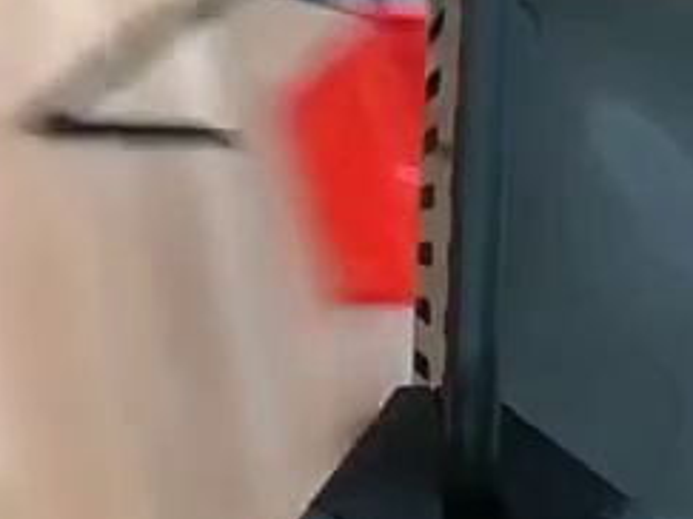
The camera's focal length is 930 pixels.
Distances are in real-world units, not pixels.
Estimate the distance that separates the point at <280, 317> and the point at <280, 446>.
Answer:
roughly 7.9 cm
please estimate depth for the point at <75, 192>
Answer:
47.5 cm or so.
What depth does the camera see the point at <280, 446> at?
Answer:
Close to 53.6 cm.
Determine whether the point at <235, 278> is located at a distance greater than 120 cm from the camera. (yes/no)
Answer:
No.
